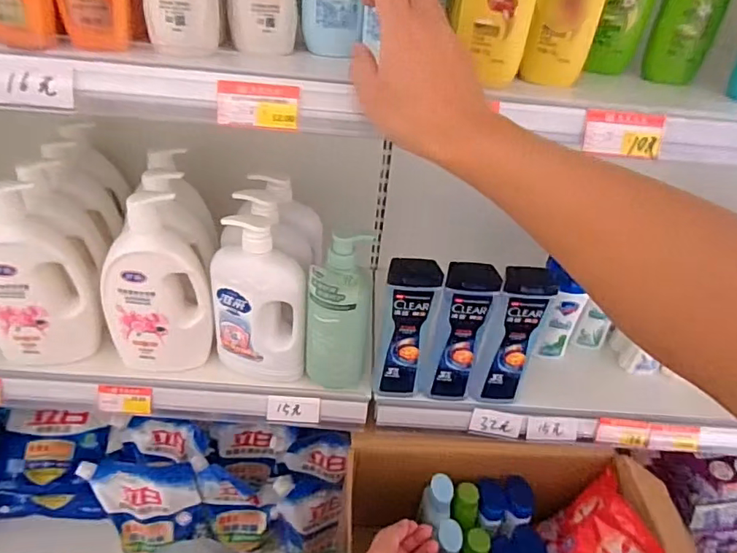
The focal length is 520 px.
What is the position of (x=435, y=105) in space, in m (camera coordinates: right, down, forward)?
(0.044, -0.111, 0.337)

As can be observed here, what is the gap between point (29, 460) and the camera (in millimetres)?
990

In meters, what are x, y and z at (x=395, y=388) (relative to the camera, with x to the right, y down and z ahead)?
(0.036, 0.149, 0.693)

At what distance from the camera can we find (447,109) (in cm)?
33.5

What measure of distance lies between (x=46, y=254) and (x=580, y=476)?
76.1cm

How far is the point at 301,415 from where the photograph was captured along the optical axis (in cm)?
69.7

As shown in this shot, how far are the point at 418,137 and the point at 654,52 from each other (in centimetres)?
35.0

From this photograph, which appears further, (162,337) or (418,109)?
(162,337)

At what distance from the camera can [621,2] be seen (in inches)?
20.13

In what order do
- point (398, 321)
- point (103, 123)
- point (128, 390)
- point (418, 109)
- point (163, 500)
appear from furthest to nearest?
1. point (163, 500)
2. point (103, 123)
3. point (128, 390)
4. point (398, 321)
5. point (418, 109)

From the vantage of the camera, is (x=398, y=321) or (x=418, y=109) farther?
(x=398, y=321)

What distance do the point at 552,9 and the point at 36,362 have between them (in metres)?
0.735

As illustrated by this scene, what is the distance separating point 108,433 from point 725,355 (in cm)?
109.0

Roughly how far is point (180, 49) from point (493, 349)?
48.4cm

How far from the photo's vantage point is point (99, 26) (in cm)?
44.0

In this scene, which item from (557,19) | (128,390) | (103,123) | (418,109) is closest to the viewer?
(418,109)

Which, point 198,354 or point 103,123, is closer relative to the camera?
point 198,354

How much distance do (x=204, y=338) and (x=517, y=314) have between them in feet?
1.353

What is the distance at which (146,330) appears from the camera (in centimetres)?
67.0

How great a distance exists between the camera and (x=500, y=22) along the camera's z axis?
1.428ft

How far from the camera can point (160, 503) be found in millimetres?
888

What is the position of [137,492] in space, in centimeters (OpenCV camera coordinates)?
(-39.2, 36.6, 88.2)

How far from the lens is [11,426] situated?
104.0 centimetres
